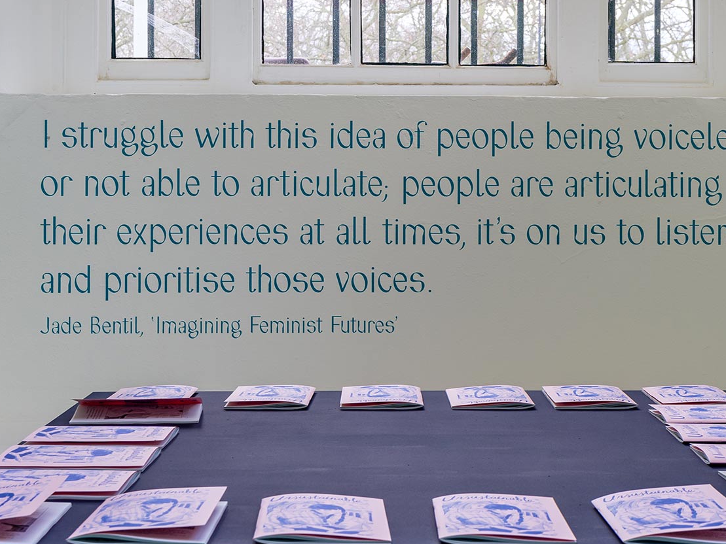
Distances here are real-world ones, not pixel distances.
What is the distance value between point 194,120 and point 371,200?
1.86 feet

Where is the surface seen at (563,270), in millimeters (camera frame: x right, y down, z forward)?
(595, -4, 2868)

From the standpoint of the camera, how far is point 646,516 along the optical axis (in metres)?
1.32

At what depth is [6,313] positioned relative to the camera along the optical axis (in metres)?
2.96

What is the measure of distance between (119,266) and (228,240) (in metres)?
0.32

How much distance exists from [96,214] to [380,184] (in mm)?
831

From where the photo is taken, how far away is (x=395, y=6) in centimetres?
316

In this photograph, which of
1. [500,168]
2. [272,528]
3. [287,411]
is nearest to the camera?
[272,528]

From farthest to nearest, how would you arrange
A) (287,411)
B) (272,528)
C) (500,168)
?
(500,168), (287,411), (272,528)

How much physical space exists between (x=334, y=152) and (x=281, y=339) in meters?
0.57

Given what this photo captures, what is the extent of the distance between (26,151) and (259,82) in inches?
29.1

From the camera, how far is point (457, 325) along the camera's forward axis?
2901 millimetres

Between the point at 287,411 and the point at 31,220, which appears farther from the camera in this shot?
the point at 31,220

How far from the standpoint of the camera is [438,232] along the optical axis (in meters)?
2.88

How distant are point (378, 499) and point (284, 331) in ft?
4.94

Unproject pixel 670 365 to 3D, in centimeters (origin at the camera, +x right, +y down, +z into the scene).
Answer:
(92, 28, 288)

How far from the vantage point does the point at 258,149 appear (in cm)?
289

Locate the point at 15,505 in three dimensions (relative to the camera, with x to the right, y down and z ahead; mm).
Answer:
(-467, 314, 1393)

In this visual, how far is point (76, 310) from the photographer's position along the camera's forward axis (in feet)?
9.66

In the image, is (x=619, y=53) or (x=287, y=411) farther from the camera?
(x=619, y=53)

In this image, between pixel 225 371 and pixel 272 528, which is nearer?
pixel 272 528

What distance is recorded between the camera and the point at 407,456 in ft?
5.56

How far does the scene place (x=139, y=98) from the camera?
2.89m
